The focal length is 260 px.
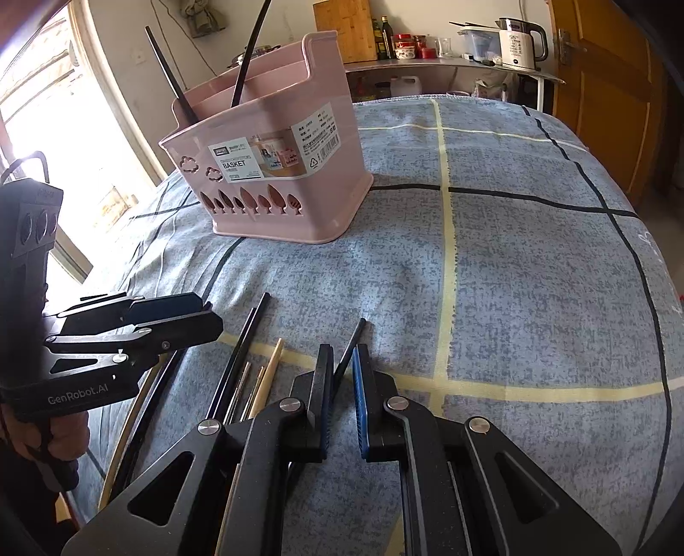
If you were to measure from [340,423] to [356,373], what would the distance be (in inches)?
1.17

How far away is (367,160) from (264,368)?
0.22 meters

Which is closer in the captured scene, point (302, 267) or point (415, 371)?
point (415, 371)

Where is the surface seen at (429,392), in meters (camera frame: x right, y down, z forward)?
(0.040, 0.047, 0.106)

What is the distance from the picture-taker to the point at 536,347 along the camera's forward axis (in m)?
0.10

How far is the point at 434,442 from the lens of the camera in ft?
0.20

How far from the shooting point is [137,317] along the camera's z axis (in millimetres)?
137

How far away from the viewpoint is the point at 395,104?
1.150 ft

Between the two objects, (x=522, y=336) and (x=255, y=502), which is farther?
(x=522, y=336)

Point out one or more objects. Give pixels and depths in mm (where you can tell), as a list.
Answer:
- black chopstick (352, 342)
- cutting board (342, 25)
- wooden door (606, 86)
- kettle (519, 43)
- cloth (513, 278): 127 mm

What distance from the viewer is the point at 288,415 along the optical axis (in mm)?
73

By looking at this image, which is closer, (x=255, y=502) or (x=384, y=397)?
(x=255, y=502)

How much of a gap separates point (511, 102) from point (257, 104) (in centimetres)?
147.2

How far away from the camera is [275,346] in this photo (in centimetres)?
14.2

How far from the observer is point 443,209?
0.573 ft

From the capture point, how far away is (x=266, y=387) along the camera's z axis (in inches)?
4.94

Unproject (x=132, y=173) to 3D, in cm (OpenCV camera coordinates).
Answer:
(-117.9, -64.7, 104.2)

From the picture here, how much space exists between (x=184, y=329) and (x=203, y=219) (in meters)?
0.18
